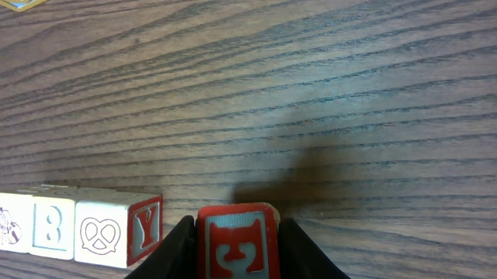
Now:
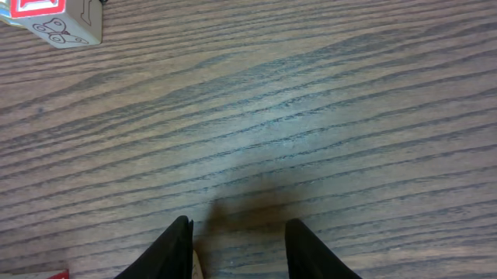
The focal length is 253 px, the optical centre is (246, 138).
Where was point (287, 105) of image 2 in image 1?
[409, 49]
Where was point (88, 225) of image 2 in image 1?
[180, 157]
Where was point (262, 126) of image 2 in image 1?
[374, 72]
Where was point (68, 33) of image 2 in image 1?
out of view
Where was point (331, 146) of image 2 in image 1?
[459, 102]
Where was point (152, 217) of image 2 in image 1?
[242, 157]
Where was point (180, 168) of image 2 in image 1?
[275, 111]
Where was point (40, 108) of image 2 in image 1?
[137, 39]
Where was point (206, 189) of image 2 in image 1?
[301, 136]
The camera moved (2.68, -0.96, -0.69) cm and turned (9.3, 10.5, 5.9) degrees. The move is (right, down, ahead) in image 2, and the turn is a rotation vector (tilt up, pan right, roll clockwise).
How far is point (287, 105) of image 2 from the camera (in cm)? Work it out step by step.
Match in image 1: (409, 49)
Lens distortion: small
With the camera's turn undone = (409, 49) rotated by (-9.3, -10.5, -5.9) degrees = (338, 87)
Shift in x = 338 - 287 = 51 px
Pixels from centre = 338 - 246 = 92 px
Depth = (focal length · move right - pixels from centre · move ahead) / shift = (253 · 2.68 - 92 · (-0.69)) / 51 = (678.04 - (-63.48)) / 51 = 741.52 / 51 = 14.5 cm
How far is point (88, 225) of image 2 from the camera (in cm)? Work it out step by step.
Match in image 1: (180, 157)
Lens distortion: small
With the camera's turn undone = (180, 157) rotated by (-9.3, -10.5, -5.9) degrees = (129, 212)
Shift in x = 129 - 88 = 41 px
Pixels from centre = 129 - 246 = -117 px
Depth = (focal length · move right - pixels from centre · move ahead) / shift = (253 · 2.68 - (-117) · (-0.69)) / 41 = (678.04 - 80.73) / 41 = 597.31 / 41 = 14.6 cm
